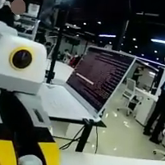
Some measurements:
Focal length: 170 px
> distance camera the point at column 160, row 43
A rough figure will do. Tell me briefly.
The estimated depth of the point at column 160, row 43 from the camera is 548 cm.
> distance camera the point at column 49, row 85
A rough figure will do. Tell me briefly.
The estimated depth of the point at column 49, row 85 from the camera is 80 cm.
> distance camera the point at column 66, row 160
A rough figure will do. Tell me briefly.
The estimated depth of the point at column 66, row 160 from the camera is 53 cm.
